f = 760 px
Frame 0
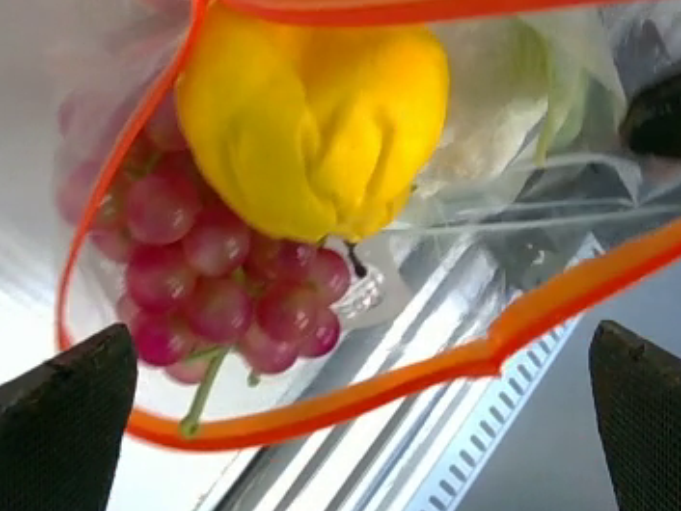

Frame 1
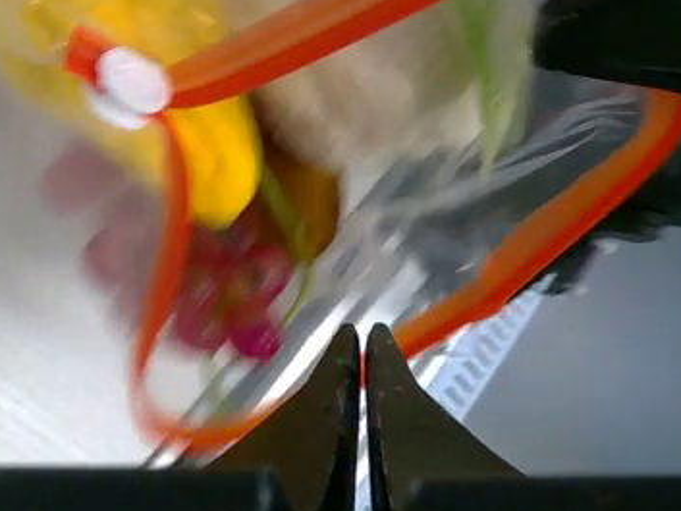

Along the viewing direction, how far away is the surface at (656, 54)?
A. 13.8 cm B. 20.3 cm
A. 13.8 cm
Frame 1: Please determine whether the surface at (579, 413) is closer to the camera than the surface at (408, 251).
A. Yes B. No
B. No
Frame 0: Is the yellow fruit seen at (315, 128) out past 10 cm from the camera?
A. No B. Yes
B. Yes
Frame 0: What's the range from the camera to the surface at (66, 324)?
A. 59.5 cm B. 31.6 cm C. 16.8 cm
B. 31.6 cm
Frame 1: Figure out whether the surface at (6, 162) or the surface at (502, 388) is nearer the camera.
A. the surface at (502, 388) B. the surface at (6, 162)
B. the surface at (6, 162)
